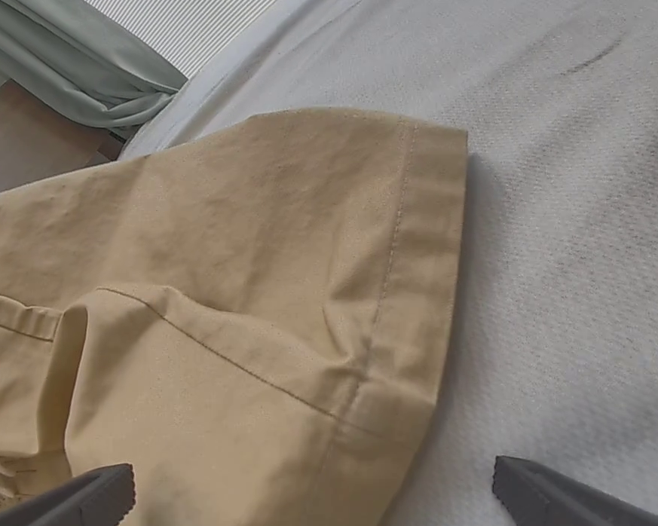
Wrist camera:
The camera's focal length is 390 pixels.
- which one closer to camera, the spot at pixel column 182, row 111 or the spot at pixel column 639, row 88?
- the spot at pixel column 639, row 88
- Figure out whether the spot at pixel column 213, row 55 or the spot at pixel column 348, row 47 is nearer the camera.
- the spot at pixel column 348, row 47
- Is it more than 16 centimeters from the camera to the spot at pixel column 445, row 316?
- no
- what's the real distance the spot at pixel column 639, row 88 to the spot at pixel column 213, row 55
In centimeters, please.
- 128.8 centimeters
